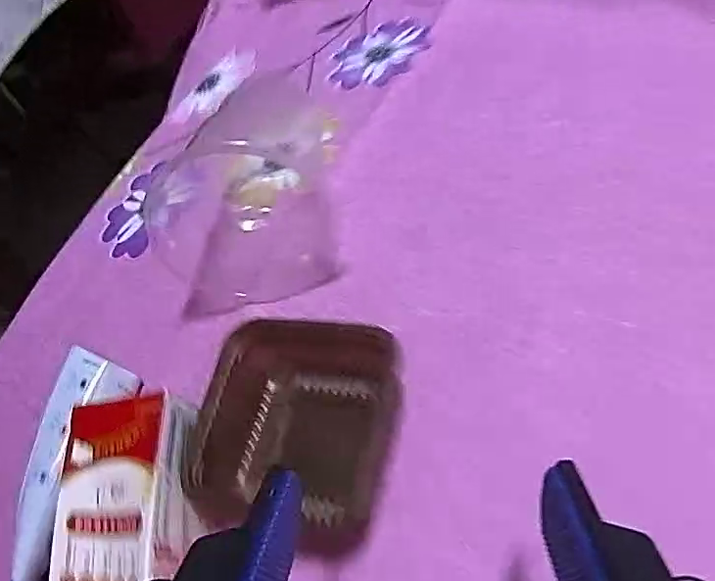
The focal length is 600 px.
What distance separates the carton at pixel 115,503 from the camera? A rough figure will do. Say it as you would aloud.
nineteen centimetres
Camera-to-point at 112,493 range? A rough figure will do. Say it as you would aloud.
nineteen centimetres
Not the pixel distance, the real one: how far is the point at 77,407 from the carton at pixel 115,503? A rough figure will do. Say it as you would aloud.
five centimetres
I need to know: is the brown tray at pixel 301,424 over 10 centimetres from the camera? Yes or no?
yes
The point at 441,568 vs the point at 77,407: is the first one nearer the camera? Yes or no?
yes
